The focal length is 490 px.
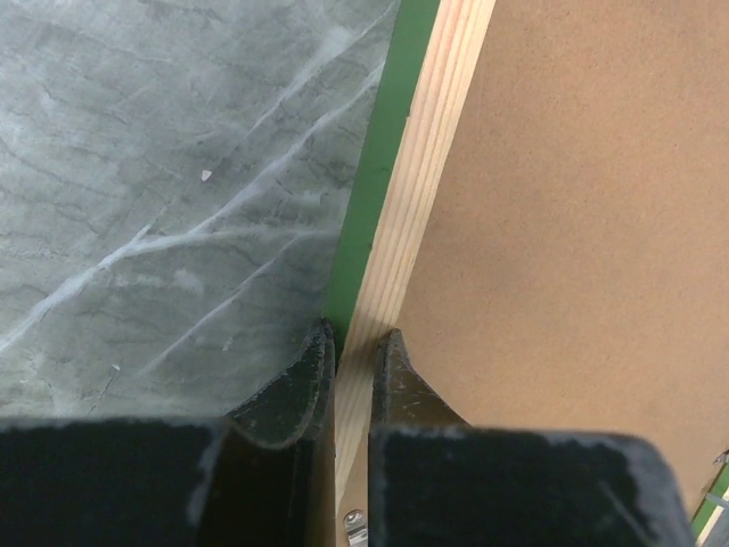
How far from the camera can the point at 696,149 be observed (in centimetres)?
18.4

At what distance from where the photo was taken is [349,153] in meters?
0.139

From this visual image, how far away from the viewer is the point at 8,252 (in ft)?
0.375

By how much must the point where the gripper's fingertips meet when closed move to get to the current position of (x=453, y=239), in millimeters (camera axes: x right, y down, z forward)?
(28, -29, 4)

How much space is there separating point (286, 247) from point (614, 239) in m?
0.126

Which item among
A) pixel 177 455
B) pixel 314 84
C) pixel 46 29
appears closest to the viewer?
pixel 177 455

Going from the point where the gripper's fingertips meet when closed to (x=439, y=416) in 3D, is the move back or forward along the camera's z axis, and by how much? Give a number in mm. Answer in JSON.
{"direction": "back", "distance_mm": 69}

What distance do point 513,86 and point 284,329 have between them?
0.325 feet

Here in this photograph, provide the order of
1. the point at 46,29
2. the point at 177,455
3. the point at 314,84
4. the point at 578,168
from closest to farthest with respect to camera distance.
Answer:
1. the point at 177,455
2. the point at 46,29
3. the point at 314,84
4. the point at 578,168

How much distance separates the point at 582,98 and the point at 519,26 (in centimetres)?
3.4

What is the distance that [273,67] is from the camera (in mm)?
122

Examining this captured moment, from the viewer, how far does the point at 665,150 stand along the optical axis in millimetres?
177

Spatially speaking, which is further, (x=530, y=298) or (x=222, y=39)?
(x=530, y=298)

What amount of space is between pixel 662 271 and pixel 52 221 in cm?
22.0

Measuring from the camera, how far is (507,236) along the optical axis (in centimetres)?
16.2

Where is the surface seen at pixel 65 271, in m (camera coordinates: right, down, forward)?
(-0.072, 0.000, 0.121)

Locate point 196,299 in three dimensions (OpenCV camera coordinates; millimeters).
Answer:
(-46, 7, 137)

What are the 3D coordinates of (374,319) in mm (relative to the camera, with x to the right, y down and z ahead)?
(3, 14, 145)

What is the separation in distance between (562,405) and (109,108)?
7.89 inches

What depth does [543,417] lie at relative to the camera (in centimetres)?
21.2

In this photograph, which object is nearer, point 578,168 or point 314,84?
point 314,84

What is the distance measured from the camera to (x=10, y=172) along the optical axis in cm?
10.9

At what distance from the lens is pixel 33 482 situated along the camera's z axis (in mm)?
32

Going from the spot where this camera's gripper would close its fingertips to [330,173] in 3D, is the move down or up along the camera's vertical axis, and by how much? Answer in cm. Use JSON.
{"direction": "up", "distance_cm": 4.6}

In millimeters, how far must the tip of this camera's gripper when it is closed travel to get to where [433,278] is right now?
28

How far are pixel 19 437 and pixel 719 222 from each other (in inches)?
10.01
